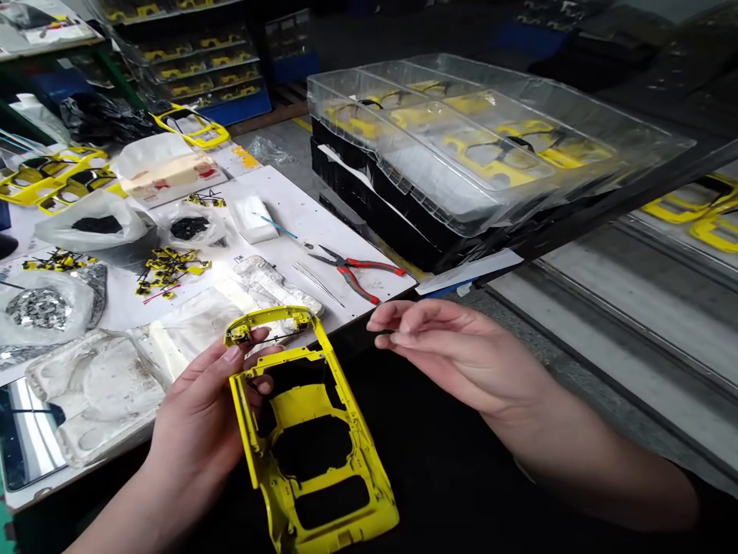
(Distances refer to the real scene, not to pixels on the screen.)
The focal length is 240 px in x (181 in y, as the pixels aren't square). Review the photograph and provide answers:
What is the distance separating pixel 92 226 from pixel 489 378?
1.901ft

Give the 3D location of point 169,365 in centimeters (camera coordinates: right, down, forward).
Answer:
(-25.7, 15.2, 27.0)

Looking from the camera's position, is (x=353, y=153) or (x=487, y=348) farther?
(x=353, y=153)

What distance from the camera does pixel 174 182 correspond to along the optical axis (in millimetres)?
400

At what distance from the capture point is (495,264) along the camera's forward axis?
78.8cm

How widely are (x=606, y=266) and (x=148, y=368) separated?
124.3cm

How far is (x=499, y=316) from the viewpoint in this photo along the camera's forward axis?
123.5 cm

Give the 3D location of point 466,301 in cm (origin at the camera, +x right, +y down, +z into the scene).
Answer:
(45.8, 15.9, 127.9)

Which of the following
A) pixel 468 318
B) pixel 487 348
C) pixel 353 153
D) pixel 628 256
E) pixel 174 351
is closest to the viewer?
pixel 487 348

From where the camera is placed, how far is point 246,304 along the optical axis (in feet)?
1.103

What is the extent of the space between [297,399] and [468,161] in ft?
1.984

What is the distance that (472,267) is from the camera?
769 mm

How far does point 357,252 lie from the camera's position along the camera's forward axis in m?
0.412

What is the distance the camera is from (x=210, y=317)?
31.9 cm

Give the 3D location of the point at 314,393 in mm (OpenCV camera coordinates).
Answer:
(-58, 162, 245)

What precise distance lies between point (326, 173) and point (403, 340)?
2.414 ft

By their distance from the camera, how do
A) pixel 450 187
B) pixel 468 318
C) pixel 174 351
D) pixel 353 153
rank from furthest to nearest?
1. pixel 353 153
2. pixel 450 187
3. pixel 174 351
4. pixel 468 318

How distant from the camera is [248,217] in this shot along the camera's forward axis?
0.399 m

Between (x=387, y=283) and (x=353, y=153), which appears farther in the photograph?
(x=353, y=153)

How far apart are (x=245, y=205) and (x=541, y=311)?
121.7 centimetres

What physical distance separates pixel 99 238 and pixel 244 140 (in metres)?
1.692

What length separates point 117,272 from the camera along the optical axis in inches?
13.37

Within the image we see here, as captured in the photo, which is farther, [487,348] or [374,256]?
[374,256]
